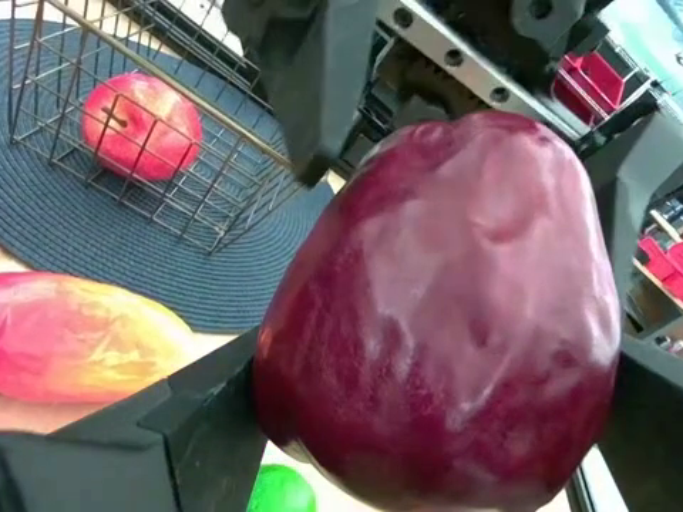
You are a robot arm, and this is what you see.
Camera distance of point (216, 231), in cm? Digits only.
40.7
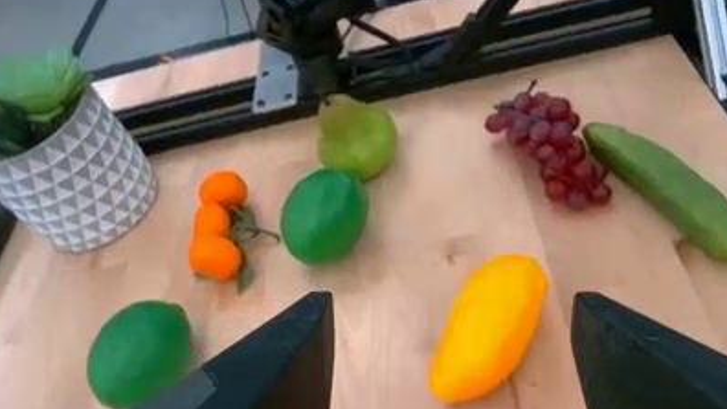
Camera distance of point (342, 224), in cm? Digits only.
47.5
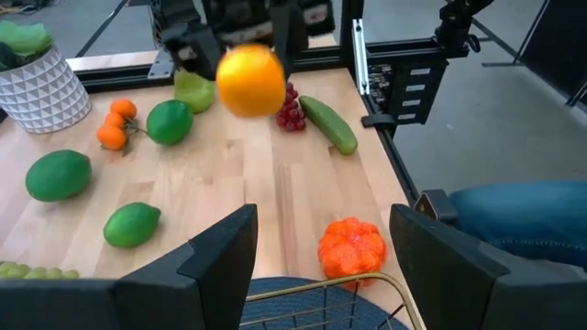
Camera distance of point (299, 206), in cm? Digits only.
41.9
